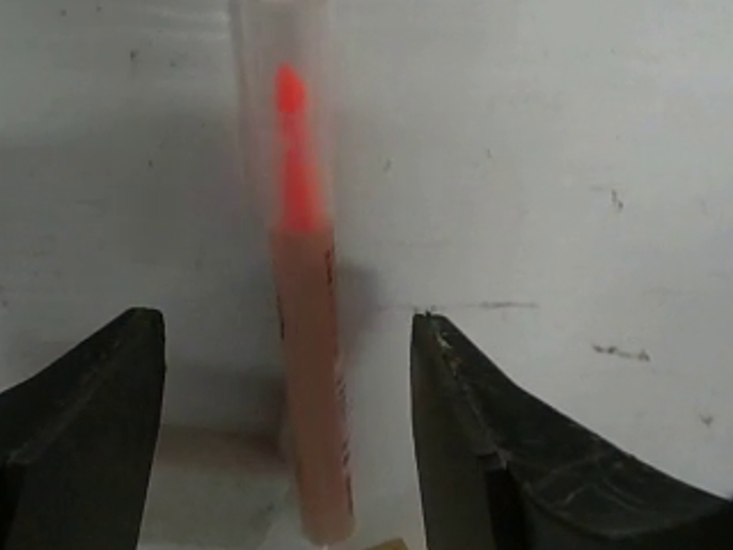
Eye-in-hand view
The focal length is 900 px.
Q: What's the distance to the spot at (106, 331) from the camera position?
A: roughly 5.1 inches
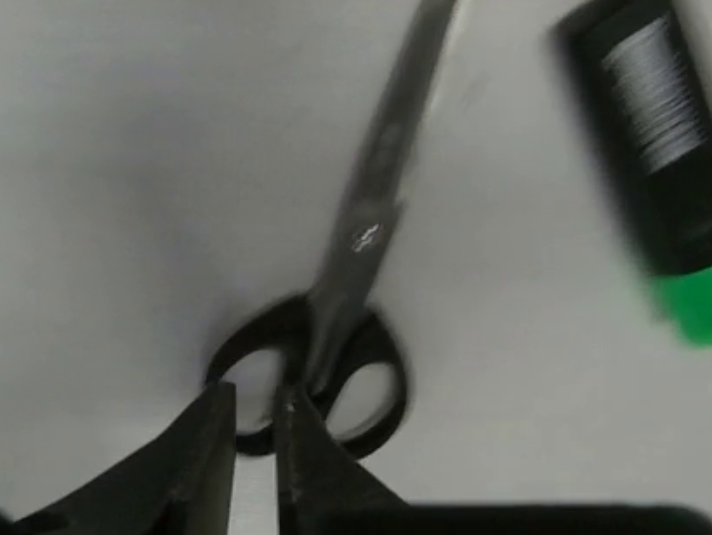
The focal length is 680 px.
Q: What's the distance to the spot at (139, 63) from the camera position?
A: roughly 5.7 inches
